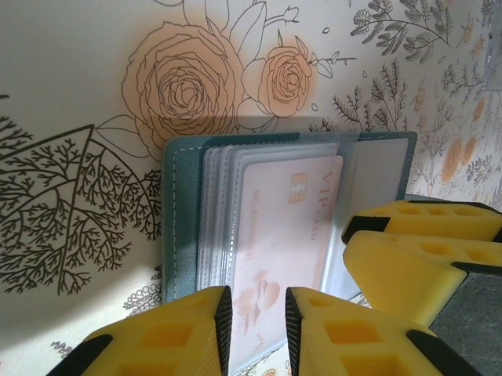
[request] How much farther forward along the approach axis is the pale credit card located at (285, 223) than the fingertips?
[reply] 3.2 cm
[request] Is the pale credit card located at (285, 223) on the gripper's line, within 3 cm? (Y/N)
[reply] Y
